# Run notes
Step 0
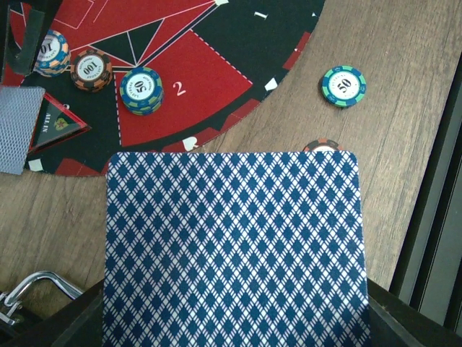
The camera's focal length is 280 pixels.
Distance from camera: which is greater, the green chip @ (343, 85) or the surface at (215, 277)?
the green chip @ (343, 85)
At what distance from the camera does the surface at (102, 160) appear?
about 10.5in
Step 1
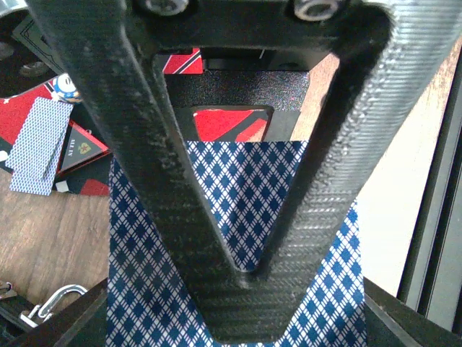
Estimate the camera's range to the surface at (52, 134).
about 11.7in
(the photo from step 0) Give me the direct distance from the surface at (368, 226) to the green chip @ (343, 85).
about 5.1in
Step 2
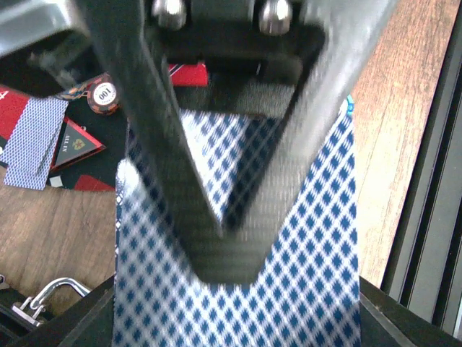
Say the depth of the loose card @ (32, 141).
about 12.0in
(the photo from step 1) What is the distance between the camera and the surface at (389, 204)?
about 10.3in
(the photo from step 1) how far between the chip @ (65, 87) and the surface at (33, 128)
about 2.3in
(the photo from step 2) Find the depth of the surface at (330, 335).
about 2.6in
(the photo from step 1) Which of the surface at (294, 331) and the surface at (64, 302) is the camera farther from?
the surface at (64, 302)
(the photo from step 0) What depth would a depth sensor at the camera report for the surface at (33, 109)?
about 10.5in
